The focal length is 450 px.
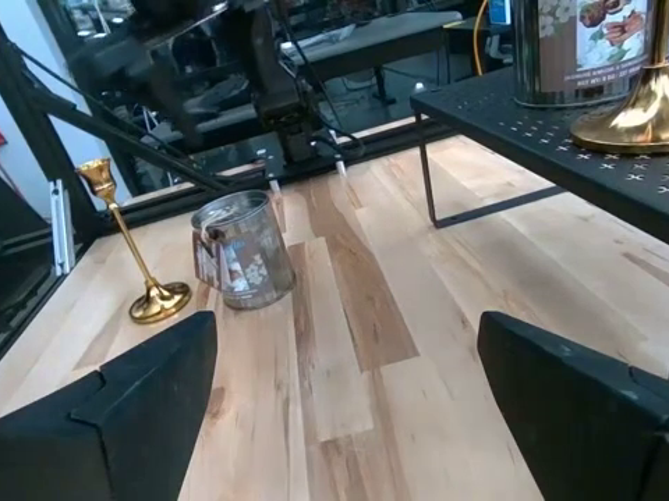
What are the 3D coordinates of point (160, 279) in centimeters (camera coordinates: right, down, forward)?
(-20.9, 3.4, 53.1)

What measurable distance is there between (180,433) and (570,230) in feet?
1.35

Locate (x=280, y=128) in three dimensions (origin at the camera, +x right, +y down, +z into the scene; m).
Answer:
(-0.083, -0.186, 0.684)

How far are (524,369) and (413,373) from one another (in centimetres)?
22.6

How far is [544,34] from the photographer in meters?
0.27

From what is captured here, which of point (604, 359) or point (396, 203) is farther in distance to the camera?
point (396, 203)

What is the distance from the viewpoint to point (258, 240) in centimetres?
38.7

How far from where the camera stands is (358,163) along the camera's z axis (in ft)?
2.35

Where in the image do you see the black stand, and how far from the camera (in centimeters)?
[640, 153], 20.0 centimeters

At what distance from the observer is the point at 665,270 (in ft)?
1.10

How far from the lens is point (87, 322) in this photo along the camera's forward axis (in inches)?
18.97

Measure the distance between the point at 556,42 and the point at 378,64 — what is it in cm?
80.2

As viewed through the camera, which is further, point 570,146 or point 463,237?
point 463,237

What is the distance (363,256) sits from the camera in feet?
1.51

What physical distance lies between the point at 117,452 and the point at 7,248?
859 millimetres

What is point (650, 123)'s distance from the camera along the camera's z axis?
20.3cm

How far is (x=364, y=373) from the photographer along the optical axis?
317 mm

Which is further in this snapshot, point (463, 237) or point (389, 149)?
point (389, 149)
